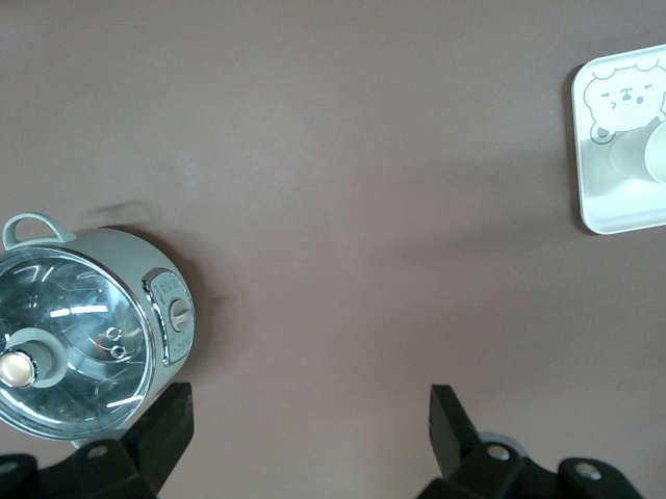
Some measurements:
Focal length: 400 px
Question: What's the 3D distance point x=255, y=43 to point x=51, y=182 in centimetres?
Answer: 34.8

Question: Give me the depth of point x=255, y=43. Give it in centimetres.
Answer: 51.7

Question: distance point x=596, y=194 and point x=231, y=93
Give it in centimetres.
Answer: 50.0

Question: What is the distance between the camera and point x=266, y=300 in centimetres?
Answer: 58.2

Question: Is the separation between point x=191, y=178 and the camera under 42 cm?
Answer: No

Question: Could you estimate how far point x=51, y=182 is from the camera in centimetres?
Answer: 56.6

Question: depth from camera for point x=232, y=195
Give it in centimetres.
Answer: 55.6

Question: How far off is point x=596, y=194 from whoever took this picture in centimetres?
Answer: 52.7

